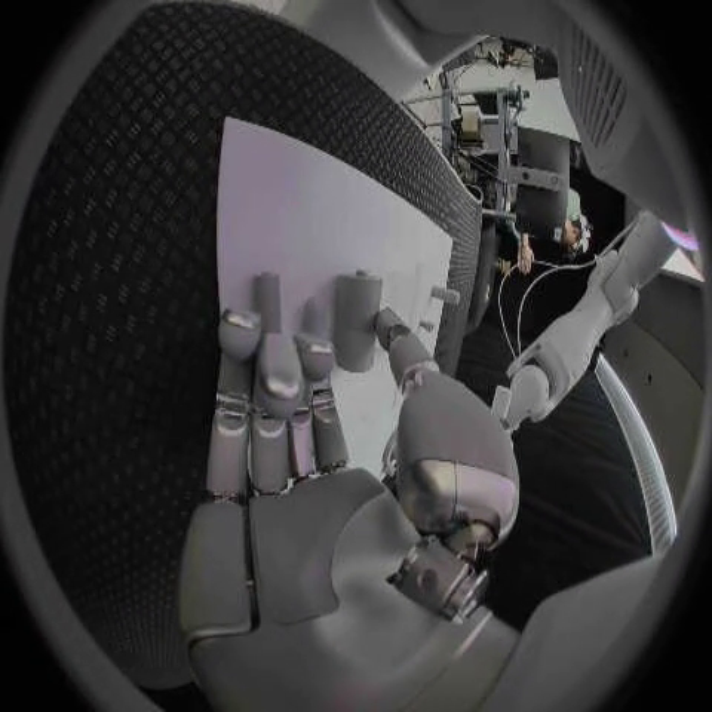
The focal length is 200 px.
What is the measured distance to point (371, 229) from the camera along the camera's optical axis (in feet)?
0.552

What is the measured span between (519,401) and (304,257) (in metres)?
0.382

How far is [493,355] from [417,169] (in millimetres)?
2087

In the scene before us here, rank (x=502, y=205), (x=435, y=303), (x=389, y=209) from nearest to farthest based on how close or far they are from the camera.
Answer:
(x=389, y=209) < (x=435, y=303) < (x=502, y=205)

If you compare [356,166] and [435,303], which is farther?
[435,303]

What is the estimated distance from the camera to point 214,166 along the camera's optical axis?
0.070 m

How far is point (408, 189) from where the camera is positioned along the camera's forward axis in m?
0.196

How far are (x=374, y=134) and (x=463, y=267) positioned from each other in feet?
1.373

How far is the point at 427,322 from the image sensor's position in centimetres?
26.8

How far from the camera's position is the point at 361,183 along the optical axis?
0.474ft

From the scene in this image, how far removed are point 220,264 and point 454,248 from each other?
0.418 meters

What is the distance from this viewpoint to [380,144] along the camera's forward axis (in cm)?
14.7

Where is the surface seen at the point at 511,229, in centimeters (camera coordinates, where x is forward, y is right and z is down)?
(86.3, 92.1, -58.3)

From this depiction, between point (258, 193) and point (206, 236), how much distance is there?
35mm

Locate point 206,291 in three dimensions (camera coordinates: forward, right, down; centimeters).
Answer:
(8.7, -7.8, -2.7)

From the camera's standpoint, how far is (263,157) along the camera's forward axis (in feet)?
0.283

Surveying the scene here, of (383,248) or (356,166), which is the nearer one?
(356,166)

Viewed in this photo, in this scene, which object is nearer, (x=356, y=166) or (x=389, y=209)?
(x=356, y=166)

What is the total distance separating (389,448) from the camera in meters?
0.323

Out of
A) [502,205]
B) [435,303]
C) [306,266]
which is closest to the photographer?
[306,266]

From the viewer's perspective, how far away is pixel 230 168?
7.6cm

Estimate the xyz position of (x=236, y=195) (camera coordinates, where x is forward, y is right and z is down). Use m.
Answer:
(0.083, -0.063, -0.068)

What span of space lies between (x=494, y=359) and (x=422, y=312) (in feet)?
6.316
